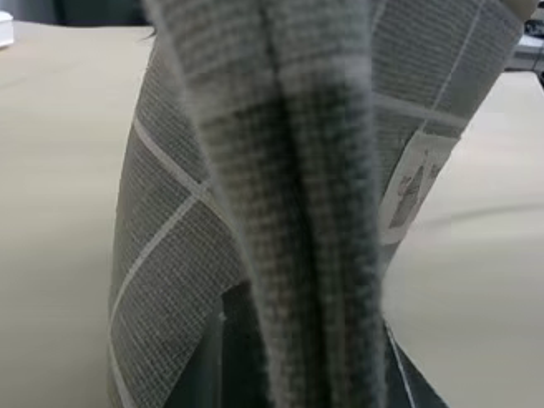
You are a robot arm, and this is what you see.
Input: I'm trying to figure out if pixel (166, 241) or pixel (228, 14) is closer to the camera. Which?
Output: Pixel (228, 14).
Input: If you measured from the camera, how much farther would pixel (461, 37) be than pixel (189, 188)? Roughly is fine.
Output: 1 inch.
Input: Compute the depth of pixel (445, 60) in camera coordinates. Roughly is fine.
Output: 5 inches.
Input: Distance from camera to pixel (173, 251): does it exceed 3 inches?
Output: Yes.
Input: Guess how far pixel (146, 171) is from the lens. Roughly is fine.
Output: 4 inches.
